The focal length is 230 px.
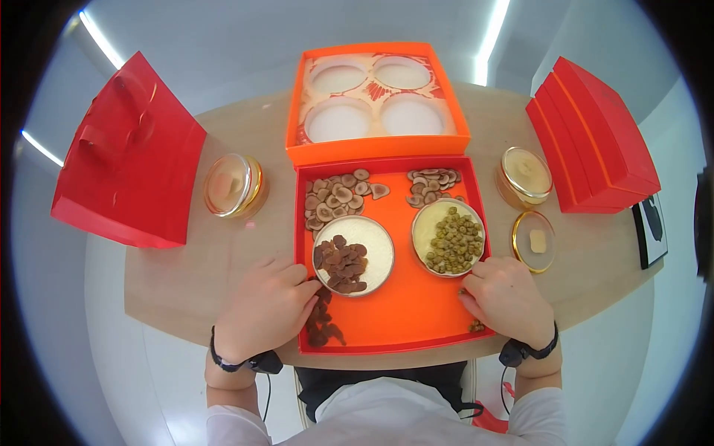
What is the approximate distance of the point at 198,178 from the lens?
423 mm

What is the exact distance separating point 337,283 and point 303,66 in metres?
0.439

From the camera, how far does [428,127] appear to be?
1.199ft

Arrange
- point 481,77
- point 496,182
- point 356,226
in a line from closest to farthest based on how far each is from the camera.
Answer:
1. point 356,226
2. point 496,182
3. point 481,77

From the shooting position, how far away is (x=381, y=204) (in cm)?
37.7

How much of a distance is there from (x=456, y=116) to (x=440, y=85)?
0.099 m

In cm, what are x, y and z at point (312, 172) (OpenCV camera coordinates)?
(-9.0, -9.2, 40.2)

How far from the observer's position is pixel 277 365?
0.238m

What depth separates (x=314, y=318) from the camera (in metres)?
0.328

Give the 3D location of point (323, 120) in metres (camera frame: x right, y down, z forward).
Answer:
(-0.068, -0.180, 0.367)

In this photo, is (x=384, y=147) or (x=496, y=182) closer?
(x=384, y=147)

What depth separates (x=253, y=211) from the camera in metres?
0.387

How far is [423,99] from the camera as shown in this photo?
1.227 feet

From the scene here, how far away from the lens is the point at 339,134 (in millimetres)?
360

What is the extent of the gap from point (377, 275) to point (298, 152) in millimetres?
229

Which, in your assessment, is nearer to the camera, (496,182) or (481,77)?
(496,182)

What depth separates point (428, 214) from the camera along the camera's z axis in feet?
1.079

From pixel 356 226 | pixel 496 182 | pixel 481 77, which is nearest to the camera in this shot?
pixel 356 226

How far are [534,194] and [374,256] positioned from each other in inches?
12.66

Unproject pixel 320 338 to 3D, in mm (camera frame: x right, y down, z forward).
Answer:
(-65, 179, 322)

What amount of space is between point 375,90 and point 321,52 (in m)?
0.158

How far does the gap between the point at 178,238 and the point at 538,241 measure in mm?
721

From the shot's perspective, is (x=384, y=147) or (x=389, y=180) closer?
(x=384, y=147)
